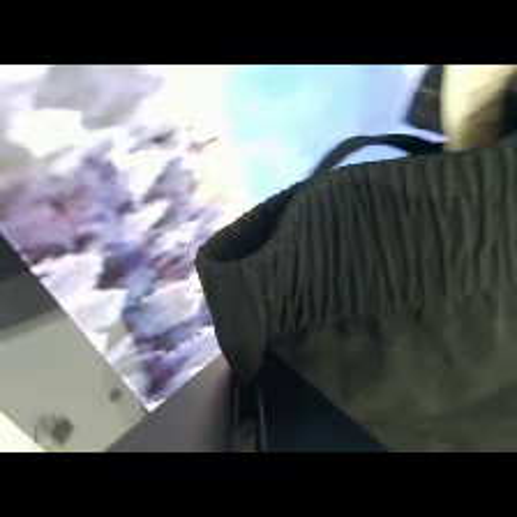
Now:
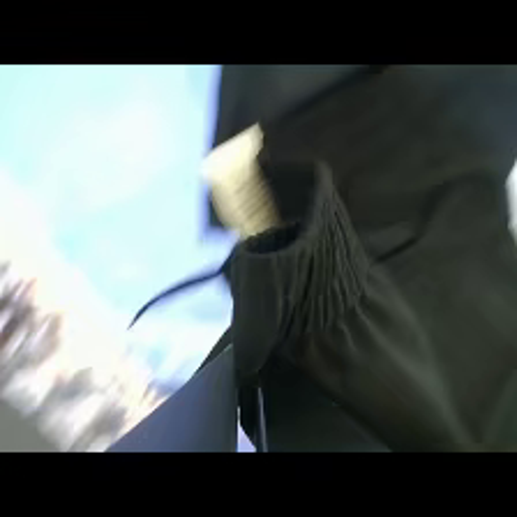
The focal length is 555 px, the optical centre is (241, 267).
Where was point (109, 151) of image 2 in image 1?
out of view
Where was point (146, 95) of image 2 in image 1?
out of view
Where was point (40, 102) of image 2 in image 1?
out of view
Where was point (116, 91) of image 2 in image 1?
out of view
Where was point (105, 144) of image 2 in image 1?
out of view
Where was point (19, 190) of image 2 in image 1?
out of view
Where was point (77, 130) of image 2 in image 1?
out of view
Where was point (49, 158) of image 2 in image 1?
out of view
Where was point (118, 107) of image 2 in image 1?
out of view
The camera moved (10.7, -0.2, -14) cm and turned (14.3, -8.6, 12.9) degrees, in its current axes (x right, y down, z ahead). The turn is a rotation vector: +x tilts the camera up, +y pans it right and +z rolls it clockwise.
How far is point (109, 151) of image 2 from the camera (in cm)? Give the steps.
Match in image 1: out of view, so can't triangulate
Depth by eye ~ 34.0 cm
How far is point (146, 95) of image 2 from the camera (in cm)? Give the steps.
Match in image 1: out of view, so can't triangulate
Depth by eye ~ 34.9 cm
